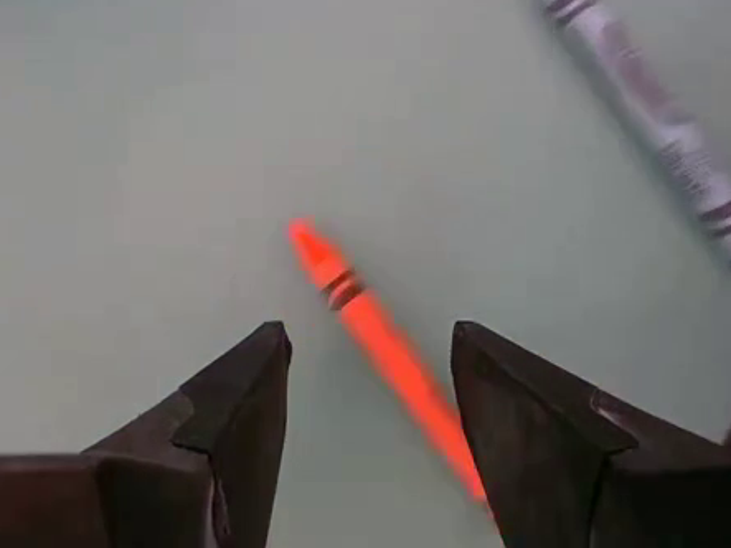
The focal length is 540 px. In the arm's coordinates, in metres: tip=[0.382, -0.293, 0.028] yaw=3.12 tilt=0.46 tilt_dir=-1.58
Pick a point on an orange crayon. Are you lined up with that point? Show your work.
Orange crayon: pixel (385, 352)
Spot straight below the gripper: (363, 344)
Offset right in the picture ≈ 0.005 m
Offset up in the picture ≈ -0.002 m
Picture right, in the arm's axes = (cos(yaw), sin(yaw)) = (cos(3.12), sin(3.12)) = (-1.000, 0.022)
Picture up, in the arm's axes = (-sin(yaw), cos(yaw)) = (-0.022, -1.000)
Move = offset right × picture right + offset up × picture up = 0.005 × (-1.000, 0.022) + (-0.002) × (-0.022, -1.000) = (-0.005, 0.002) m
Goal = tip + move = (0.382, -0.293) + (-0.005, 0.002) = (0.377, -0.291) m
Length of the move = √((-0.005)² + 0.002²) = 0.005 m
Lined up (within 0.02 m)? 0.005 < 0.02, so yes
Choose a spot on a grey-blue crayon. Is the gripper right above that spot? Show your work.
Grey-blue crayon: pixel (659, 127)
Spot straight below the gripper: (363, 344)
Offset right in the picture ≈ 0.070 m
Offset up in the picture ≈ 0.050 m
Picture right, in the arm's axes = (cos(yaw), sin(yaw)) = (cos(3.12), sin(3.12)) = (-1.000, 0.022)
Picture up, in the arm's axes = (-sin(yaw), cos(yaw)) = (-0.022, -1.000)
Move = offset right × picture right + offset up × picture up = 0.070 × (-1.000, 0.022) + 0.050 × (-0.022, -1.000) = (-0.071, -0.048) m
Goal = tip + move = (0.382, -0.293) + (-0.071, -0.048) = (0.311, -0.341) m
Length of the move = √((-0.071)² + (-0.048)²) = 0.086 m
Lined up (within 0.02 m)? 0.086 ≥ 0.02, so no
